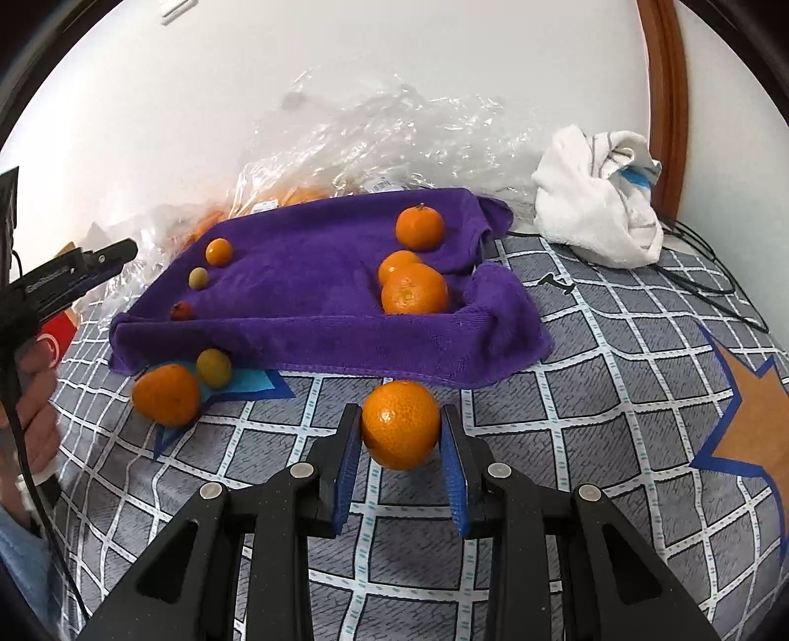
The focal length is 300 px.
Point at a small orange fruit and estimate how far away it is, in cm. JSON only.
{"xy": [218, 252], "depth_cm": 29.5}
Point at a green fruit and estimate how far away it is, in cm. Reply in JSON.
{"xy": [213, 368], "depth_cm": 17.2}
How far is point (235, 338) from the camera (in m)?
0.173
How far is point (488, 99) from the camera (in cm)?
26.8
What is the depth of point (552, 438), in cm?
12.6
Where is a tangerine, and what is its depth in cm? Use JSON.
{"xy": [401, 424], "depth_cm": 10.2}
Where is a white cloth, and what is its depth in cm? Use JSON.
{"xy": [599, 197], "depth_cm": 18.7}
